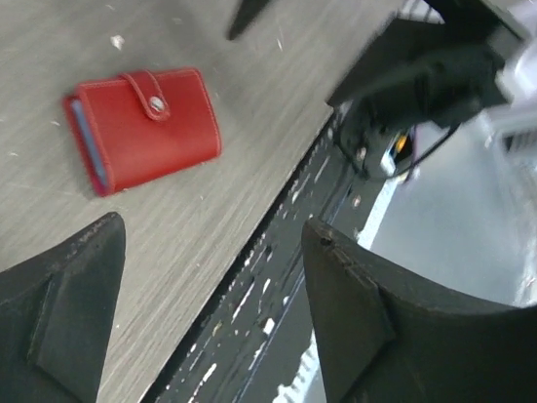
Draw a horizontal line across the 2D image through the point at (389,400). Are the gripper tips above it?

Yes.

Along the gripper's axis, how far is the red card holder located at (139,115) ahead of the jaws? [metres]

Ignoring sideways offset, the red card holder located at (139,115) is ahead of the fingertips along the approach axis by 0.134 m.

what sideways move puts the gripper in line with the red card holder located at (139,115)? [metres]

Centering the tool tip on the red card holder located at (139,115) calls for a sideways translation of 0.051 m to the left.

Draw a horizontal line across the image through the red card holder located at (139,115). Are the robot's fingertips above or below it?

In the image, the robot's fingertips are below the red card holder located at (139,115).

